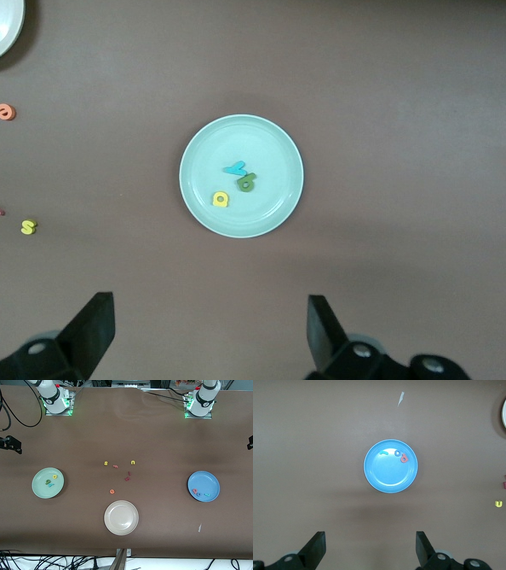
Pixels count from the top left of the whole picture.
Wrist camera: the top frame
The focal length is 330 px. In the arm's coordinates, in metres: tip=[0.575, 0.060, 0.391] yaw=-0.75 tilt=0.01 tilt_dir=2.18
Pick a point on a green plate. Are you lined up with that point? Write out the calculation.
Green plate: at (272, 158)
Where the gripper would land: (229, 191)
Offset right in the image ≈ 0.071 m
Offset up in the image ≈ 0.053 m
Image right, in the arm's axes = (cos(yaw), sin(yaw)) = (cos(-0.75), sin(-0.75)) = (0.732, -0.682)
Image up, in the arm's axes = (-sin(yaw), cos(yaw)) = (0.682, 0.732)
Move = offset right × image right + offset up × image up = 0.071 × (0.732, -0.682) + 0.053 × (0.682, 0.732) = (0.088, -0.010) m
Target = tip + move = (0.575, 0.060) + (0.088, -0.010) = (0.663, 0.050) m
Length of the move = √(0.088² + (-0.010)²) = 0.089 m
Lined up (within 0.02 m)? 0.089 ≥ 0.02, so no
